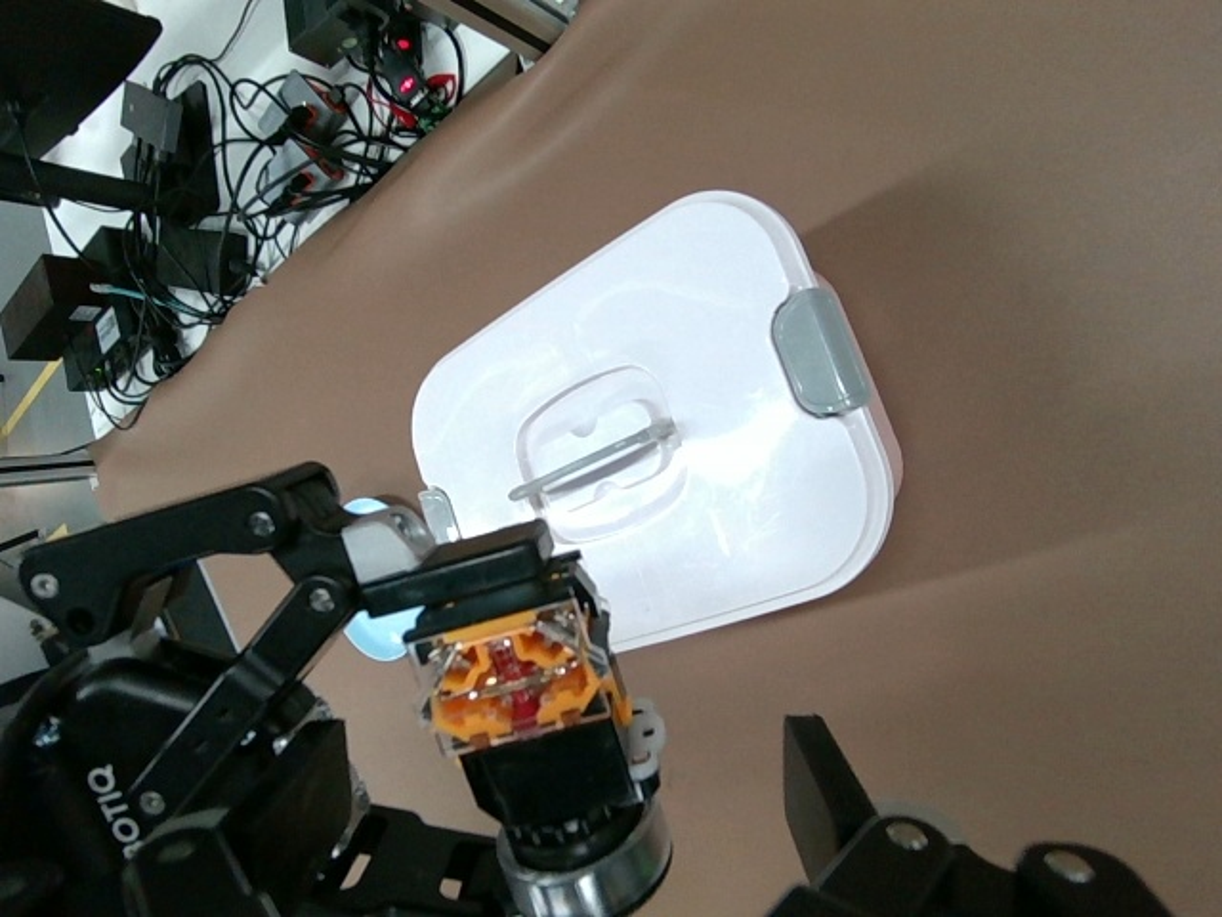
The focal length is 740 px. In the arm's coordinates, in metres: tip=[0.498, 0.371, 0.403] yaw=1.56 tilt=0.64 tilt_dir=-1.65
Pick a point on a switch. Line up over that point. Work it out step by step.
Switch: at (520, 671)
Spot straight below the gripper: (606, 708)
Error right in the picture ~ -0.017 m
Error up in the picture ~ 0.009 m
Picture right, in the arm's axes = (cos(yaw), sin(yaw)) = (cos(1.56), sin(1.56)) = (0.011, 1.000)
Picture up, in the arm's axes = (-sin(yaw), cos(yaw)) = (-1.000, 0.011)
Move = error right * picture right + error up * picture up = -0.017 * (0.011, 1.000) + 0.009 * (-1.000, 0.011) = (-0.009, -0.017) m
Goal = tip + move = (0.498, 0.371) + (-0.009, -0.017) = (0.489, 0.354) m
Distance to move = sqrt((-0.009)**2 + (-0.017)**2) = 0.019 m
Lined up before moving (within 0.02 m)? 0.019 < 0.02, so yes
